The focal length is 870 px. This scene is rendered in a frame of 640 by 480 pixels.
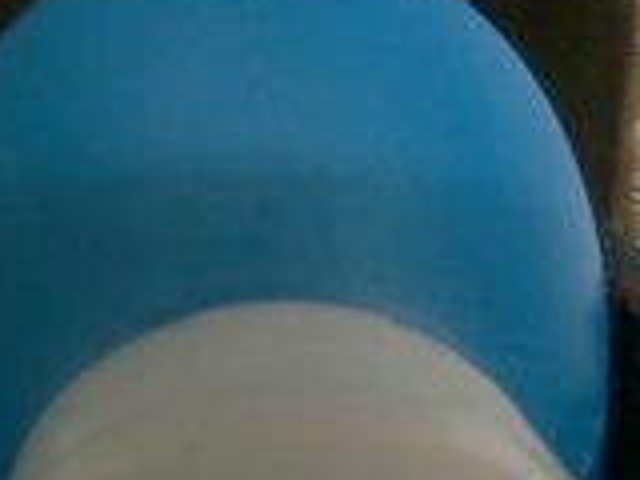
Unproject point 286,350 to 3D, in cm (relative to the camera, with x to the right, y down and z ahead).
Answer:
(-0.3, 0.7, 6.1)

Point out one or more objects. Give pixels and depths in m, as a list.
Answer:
- blue-and-white bottle (262, 206): 0.070 m

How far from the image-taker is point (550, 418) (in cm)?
7.9

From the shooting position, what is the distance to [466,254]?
75 mm

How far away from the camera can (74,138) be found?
7.1 cm

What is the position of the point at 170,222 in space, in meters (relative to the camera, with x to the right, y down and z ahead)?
(-0.012, -0.001, 0.069)

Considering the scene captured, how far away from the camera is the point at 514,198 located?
0.259ft

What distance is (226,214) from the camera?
69 mm

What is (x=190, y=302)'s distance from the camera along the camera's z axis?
6.8cm

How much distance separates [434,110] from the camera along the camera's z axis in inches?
3.03

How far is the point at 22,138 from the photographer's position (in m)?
0.07

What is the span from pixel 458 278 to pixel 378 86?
0.056 ft
